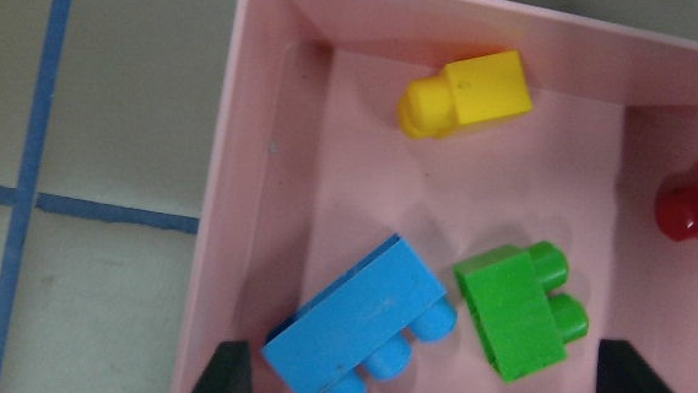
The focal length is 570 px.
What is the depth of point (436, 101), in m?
0.291
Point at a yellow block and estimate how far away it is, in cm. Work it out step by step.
Pixel: (485, 87)
Edge pixels: (398, 114), (524, 77)
Size in the image = sqrt((524 - 398)**2 + (114 - 77)**2) = 131 px
Real size ~ 7.2 cm
Depth = focal length * real size / size in the image = 570 * 7.2 / 131 = 31.3 cm
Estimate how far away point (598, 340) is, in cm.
33.8
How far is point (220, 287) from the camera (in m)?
0.258
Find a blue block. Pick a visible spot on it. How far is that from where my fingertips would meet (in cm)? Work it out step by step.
Where the fingertips would meet: pixel (427, 349), depth ~ 16.0 cm
Blue block: pixel (349, 327), depth ~ 29.2 cm
Forward = object depth - fingertip depth = 29.2 - 16.0 = 13.2 cm
Right of the fingertips ~ -3.0 cm
Down from the fingertips ~ 3.6 cm
Total distance = sqrt(forward**2 + right**2 + down**2) = sqrt(13.2**2 + (-3.0)**2 + 3.6**2) = 14.0 cm
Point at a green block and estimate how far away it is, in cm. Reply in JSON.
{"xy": [525, 326], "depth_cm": 29.8}
